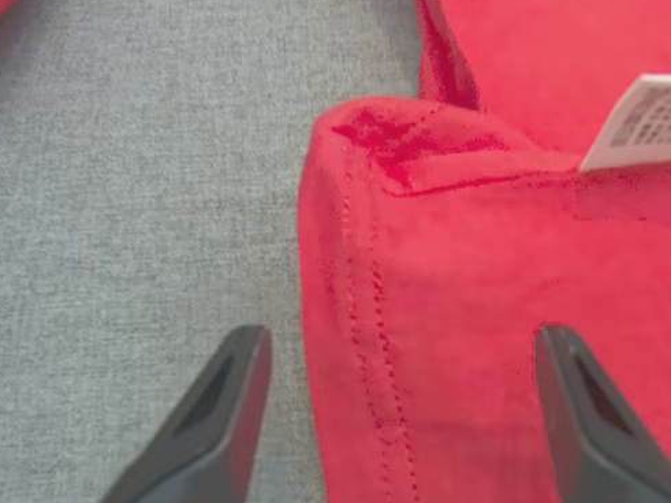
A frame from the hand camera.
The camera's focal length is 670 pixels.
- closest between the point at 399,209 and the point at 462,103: The point at 399,209
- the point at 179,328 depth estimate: 159 millimeters
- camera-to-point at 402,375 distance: 128 millimeters
